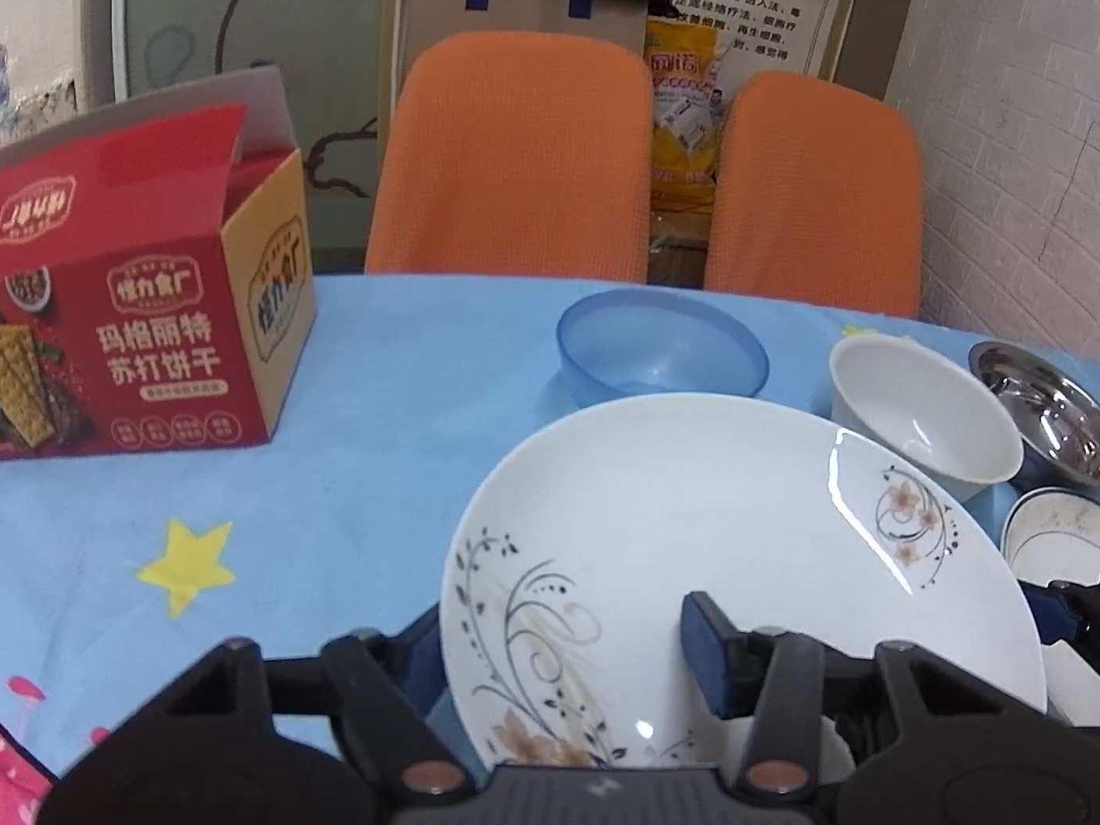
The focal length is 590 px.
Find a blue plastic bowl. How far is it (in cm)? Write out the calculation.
Position in the image: (661, 353)
Opposite edges: (558, 350), (756, 338)
Span in pixels = sqrt((756 - 558)^2 + (350 - 338)^2) = 198 px
True span: about 9.8 cm
Depth = focal length * true span / span in pixels = 590 * 9.8 / 198 = 29.2 cm
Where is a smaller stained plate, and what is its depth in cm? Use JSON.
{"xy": [1086, 539], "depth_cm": 25.4}
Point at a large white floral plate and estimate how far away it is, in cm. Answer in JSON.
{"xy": [716, 539], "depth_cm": 18.4}
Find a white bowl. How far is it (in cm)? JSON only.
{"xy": [925, 412], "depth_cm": 30.3}
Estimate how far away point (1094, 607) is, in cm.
14.0
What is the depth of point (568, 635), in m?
0.153
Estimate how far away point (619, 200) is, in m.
0.692
